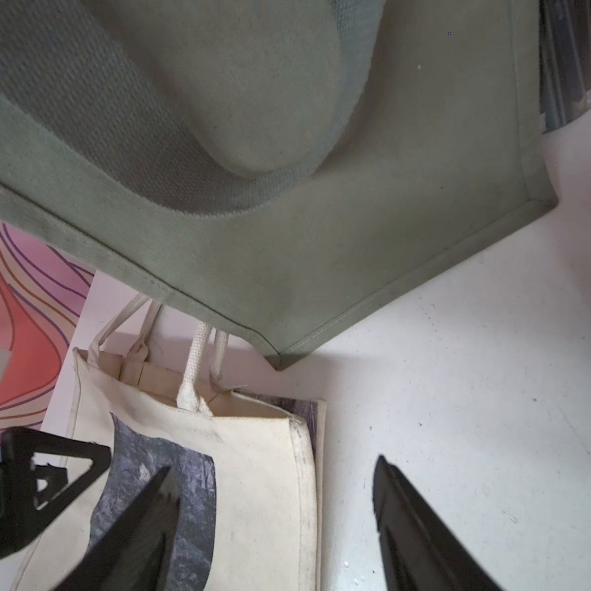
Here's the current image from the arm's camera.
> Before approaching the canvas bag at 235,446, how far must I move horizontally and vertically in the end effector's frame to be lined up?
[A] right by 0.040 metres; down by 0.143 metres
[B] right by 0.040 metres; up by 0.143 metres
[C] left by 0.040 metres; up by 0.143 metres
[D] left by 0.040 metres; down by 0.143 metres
[D] left by 0.040 metres; down by 0.143 metres
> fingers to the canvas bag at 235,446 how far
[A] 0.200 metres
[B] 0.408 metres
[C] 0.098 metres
[A] 0.200 metres
